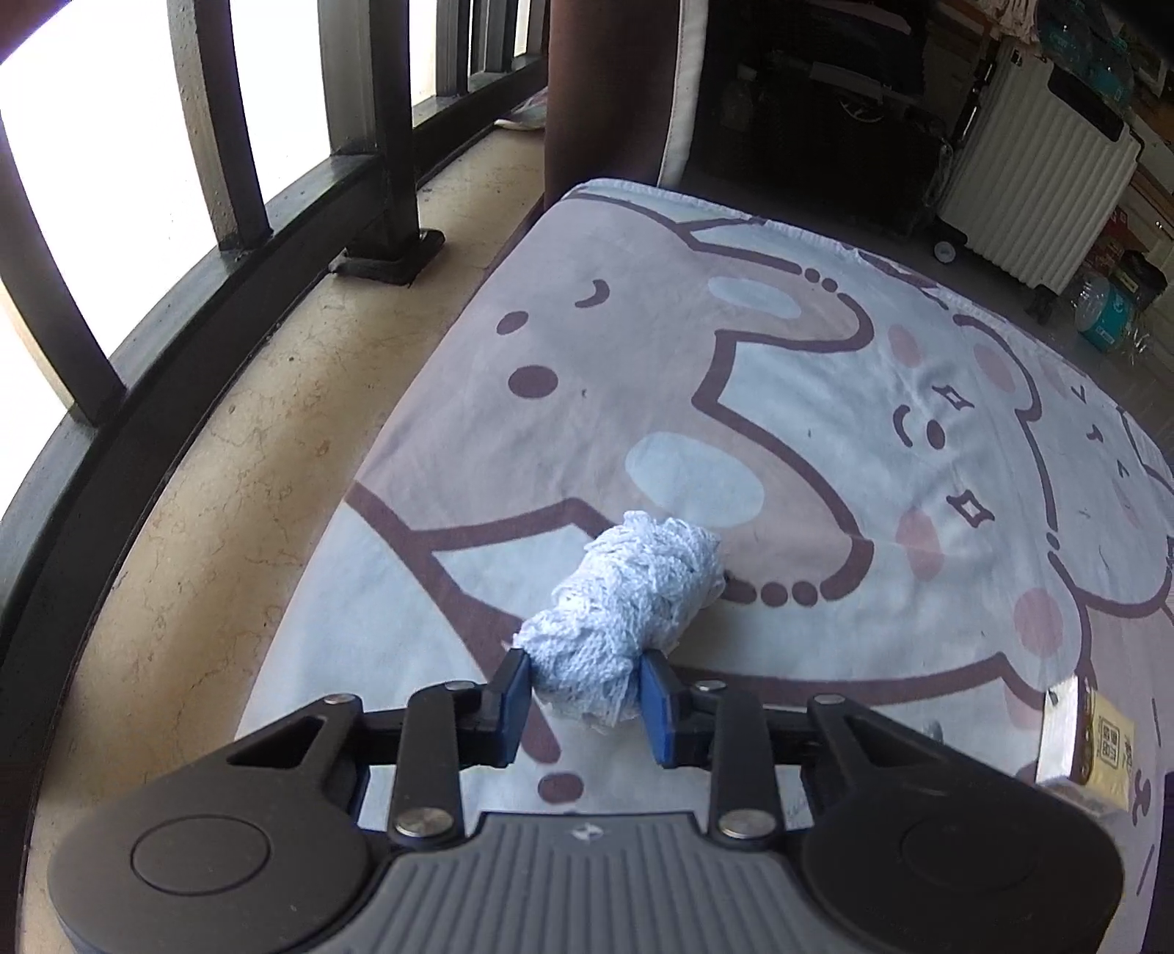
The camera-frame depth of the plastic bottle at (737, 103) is 68.3 cm.
